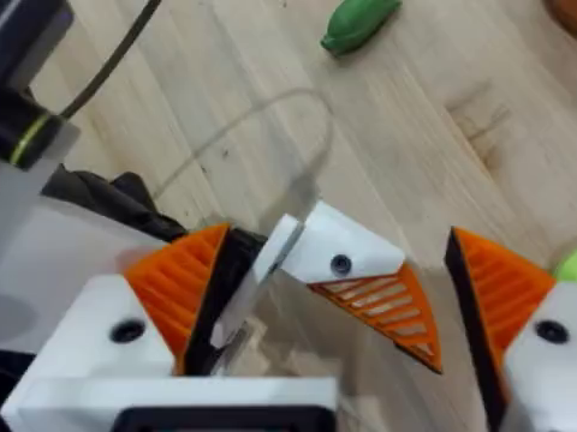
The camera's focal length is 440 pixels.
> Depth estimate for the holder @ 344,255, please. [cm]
approx. 21.8 cm
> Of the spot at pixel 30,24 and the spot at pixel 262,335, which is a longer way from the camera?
the spot at pixel 262,335
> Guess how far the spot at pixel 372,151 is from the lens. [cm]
approx. 40.4 cm
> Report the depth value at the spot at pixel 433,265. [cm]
approx. 37.6 cm
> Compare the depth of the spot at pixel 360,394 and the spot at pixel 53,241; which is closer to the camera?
the spot at pixel 53,241
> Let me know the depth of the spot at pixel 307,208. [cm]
approx. 41.3 cm
